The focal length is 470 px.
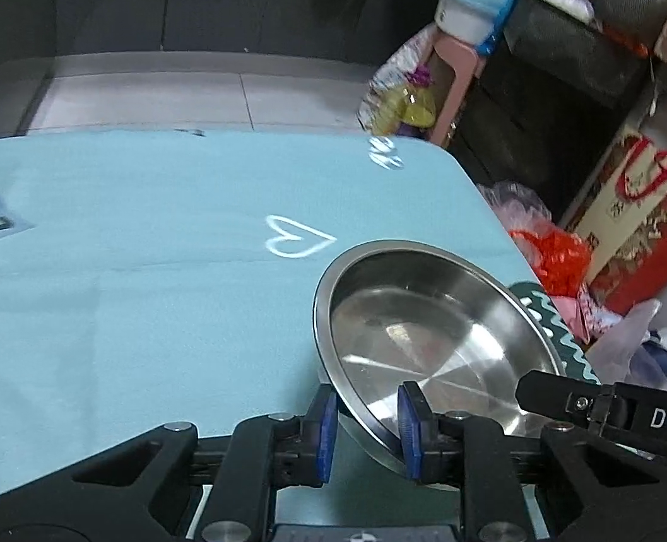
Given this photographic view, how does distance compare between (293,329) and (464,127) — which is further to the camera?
(464,127)

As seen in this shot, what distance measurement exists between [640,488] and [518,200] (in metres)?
0.988

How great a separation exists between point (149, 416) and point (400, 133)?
1.134 m

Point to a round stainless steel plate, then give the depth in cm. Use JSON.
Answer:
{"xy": [426, 330], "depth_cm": 22.0}

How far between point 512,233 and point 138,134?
77.7 cm

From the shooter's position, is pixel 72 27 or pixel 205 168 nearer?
pixel 205 168

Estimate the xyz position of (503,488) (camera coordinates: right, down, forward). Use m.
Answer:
(0.028, 0.037, 0.070)

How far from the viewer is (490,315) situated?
8.89 inches

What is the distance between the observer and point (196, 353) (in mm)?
253

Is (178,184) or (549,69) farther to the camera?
(549,69)

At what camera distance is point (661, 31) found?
2.381 ft

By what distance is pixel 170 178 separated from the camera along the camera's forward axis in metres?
0.349

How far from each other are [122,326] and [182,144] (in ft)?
0.622

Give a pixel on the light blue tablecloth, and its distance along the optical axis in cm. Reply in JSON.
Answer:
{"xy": [142, 267], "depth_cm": 28.4}

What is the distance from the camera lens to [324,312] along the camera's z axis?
0.569ft

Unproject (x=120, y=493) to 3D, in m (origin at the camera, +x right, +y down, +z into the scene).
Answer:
(-0.035, 0.036, 0.065)

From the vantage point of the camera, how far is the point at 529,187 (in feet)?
3.499

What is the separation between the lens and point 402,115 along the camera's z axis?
1.220m

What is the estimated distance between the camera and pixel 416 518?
0.701 ft
